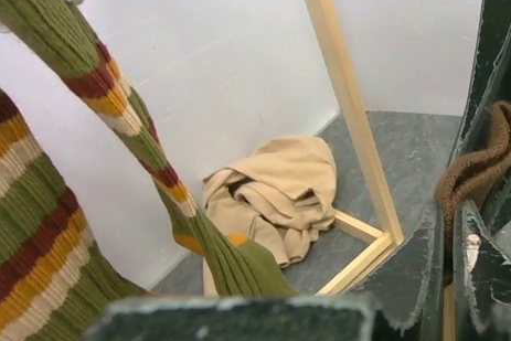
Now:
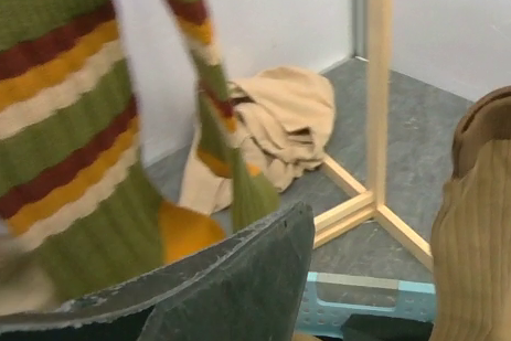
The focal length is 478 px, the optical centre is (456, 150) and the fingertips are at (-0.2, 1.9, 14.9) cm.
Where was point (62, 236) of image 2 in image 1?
out of view
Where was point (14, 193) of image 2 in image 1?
out of view
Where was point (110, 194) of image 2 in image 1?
[65, 300]
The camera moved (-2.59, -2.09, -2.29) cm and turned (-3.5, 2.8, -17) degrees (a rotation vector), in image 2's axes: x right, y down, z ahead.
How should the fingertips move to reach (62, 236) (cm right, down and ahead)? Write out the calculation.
Match in image 1: out of view, so can't triangulate
Estimated depth ≈ 19.3 cm
Right of the camera ≈ -16.1 cm
Down from the camera ≈ 3.5 cm
Offset = (right, down, depth) - fingertips = (-16.1, 3.5, 19.3) - (-0.2, 1.9, 14.9) = (-15.9, 1.6, 4.4) cm
Between the fingers? no
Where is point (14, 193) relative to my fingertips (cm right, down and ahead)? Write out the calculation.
Match in image 1: out of view, so can't triangulate
Estimated depth ≈ 17.2 cm
Right of the camera ≈ -16.1 cm
Down from the camera ≈ 1.6 cm
Offset = (right, down, depth) - fingertips = (-16.1, 1.6, 17.2) - (-0.2, 1.9, 14.9) = (-15.9, -0.3, 2.3) cm
Between the fingers? no
